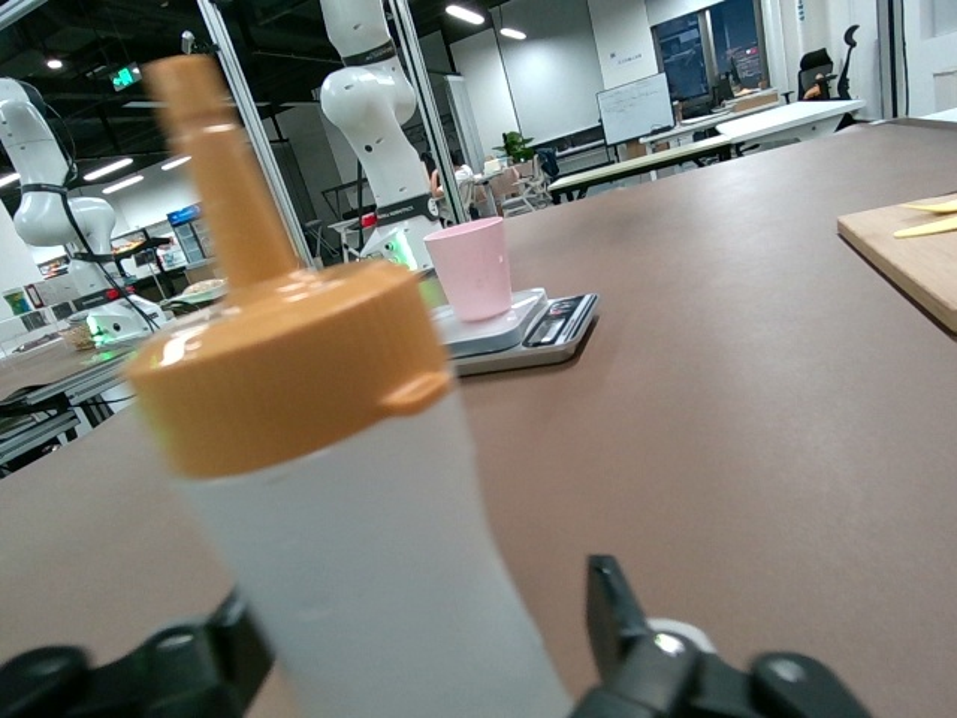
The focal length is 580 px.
Along the approach direction, how far must the gripper still advance to reach the pink cup seen at column 470, row 258? No need to be exact.
Answer: 366 mm.
From the wrist camera view, is the bottle seen at column 304, row 410 on the gripper's left side? Yes or no?
Answer: yes
Tell me the sideways offset of the pink cup seen at column 470, row 258 relative to the end effector. No need to be exact.
Answer: For the pink cup seen at column 470, row 258: 4 mm right.
Tell me how to nudge the arm so it's aiming right at the orange cap seen at column 310, row 358. No need to be exact.
Answer: Jog 15 mm left and 69 mm up.
